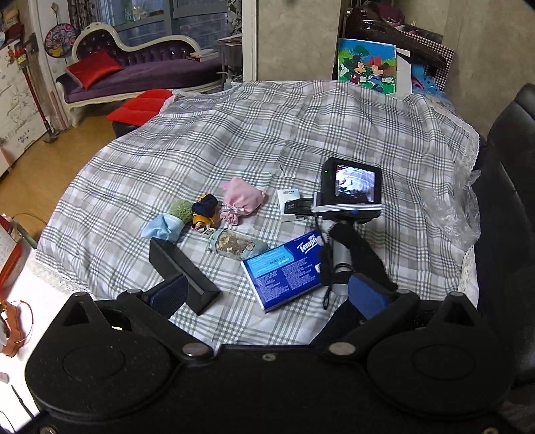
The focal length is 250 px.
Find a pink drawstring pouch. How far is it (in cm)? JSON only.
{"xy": [241, 199], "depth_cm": 53.2}
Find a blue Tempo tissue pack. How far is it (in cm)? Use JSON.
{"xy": [284, 270], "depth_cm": 41.7}
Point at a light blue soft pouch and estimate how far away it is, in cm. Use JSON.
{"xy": [163, 227], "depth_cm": 48.5}
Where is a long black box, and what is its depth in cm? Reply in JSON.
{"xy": [195, 292], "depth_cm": 40.4}
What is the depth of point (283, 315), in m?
0.430
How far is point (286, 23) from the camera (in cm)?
76.4
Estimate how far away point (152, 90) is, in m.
1.218
